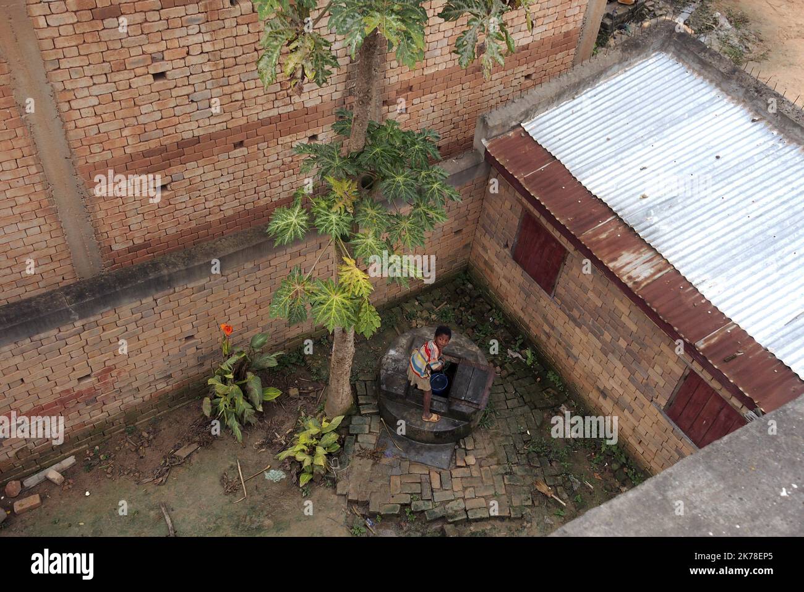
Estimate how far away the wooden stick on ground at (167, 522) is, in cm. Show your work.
Opposite edges: (163, 503), (173, 536)
Real size: about 41.7 cm
Size in the image = sqrt((173 - 163)^2 + (536 - 503)^2) = 34 px
Focal length: about 710 px
Distance = focal length * real size / size in the image = 710 * 41.7 / 34 = 870.8 cm
